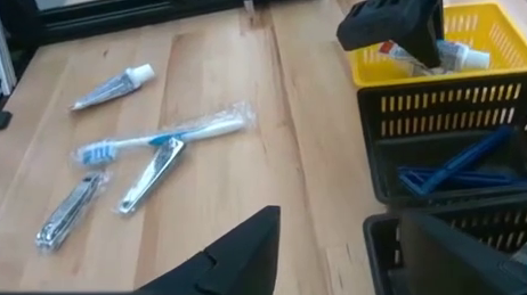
After exchanging the two side halves of this picture, would the left half contain the part of the yellow basket @ (479, 24)?

yes

Moving sideways, through which edge could the black basket @ (428, 119) leave the frame only after the longer trip: left or right?

left

Suppose the robot wants the yellow basket @ (479, 24) dead centre in its view. Should it rotate the camera right or left?

right

Moving sideways, through which edge could the black basket @ (428, 119) leave the frame after the shorter trip: right or left?

right

